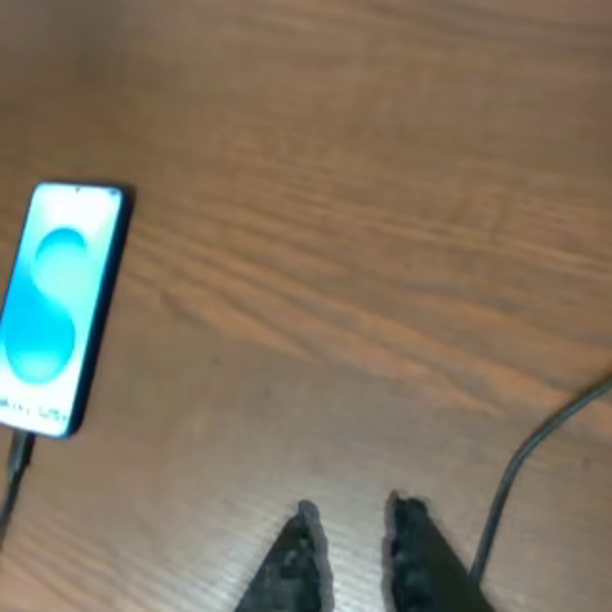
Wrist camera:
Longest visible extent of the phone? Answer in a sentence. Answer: Tip to tip, the phone measures about 157mm.
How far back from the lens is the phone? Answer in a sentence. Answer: The camera is separated from the phone by 386mm.
